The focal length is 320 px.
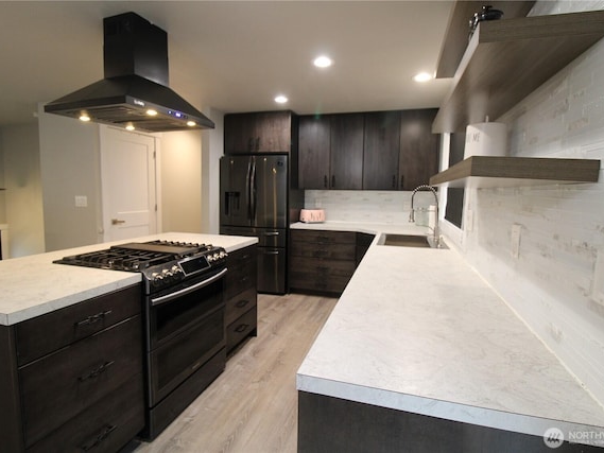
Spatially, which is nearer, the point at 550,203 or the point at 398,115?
the point at 550,203

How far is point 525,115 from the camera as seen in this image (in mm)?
1067

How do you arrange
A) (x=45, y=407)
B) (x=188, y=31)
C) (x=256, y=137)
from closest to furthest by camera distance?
(x=45, y=407) < (x=188, y=31) < (x=256, y=137)

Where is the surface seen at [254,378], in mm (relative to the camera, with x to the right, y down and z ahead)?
(-345, 1096, 2294)

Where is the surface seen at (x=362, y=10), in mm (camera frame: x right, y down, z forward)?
(337, -1207, 1773)

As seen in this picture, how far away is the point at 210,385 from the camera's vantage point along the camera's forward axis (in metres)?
2.18

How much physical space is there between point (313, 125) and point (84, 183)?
2.88 meters

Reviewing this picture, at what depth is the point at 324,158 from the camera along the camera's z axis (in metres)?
4.23

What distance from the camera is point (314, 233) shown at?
13.3ft

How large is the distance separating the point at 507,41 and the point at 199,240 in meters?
2.37

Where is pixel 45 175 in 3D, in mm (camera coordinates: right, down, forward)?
(-3160, -626, 3904)

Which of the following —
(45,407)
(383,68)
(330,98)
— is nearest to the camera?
(45,407)

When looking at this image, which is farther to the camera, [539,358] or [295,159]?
[295,159]

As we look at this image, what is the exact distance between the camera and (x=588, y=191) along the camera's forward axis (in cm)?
69

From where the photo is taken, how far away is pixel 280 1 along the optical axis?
170 centimetres

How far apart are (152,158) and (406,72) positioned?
3.45m

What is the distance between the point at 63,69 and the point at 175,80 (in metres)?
0.91

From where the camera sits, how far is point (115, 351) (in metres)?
1.46

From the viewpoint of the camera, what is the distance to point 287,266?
163 inches

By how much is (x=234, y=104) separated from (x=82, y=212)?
222 centimetres

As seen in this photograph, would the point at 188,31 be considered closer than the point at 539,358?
No

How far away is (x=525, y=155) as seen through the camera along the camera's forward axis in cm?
105

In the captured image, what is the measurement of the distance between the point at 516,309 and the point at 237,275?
193 centimetres
